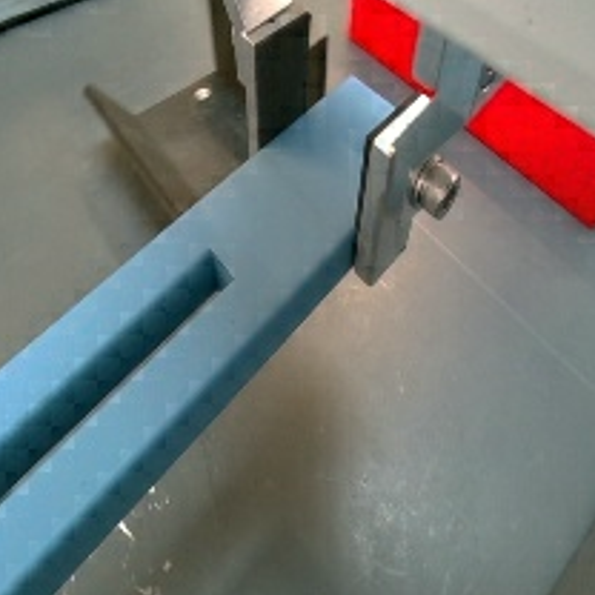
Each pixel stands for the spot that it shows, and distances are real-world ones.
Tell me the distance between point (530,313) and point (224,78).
From point (530,313) to point (224,78) it is 24.7 cm.
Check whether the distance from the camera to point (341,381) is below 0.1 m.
No
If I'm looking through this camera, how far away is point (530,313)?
The distance from the camera to point (530,313) is 25.2 cm.
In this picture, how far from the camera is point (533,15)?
Point (533,15) sits 5.9 cm from the camera.
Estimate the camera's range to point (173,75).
The distance between the lens and point (173,75) is 36.1 cm.
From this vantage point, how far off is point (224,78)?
In camera coordinates, point (224,78) has a depth of 34.2 cm.
